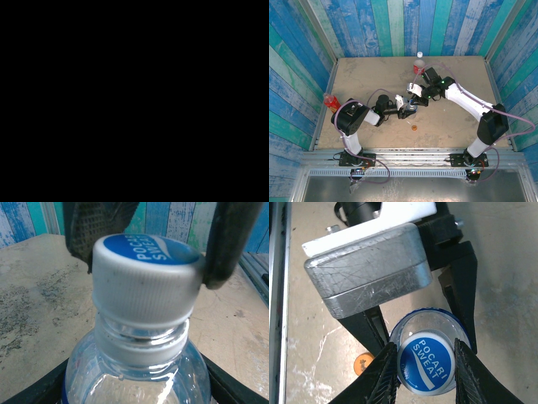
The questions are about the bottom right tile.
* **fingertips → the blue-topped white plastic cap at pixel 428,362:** 0.6 cm.
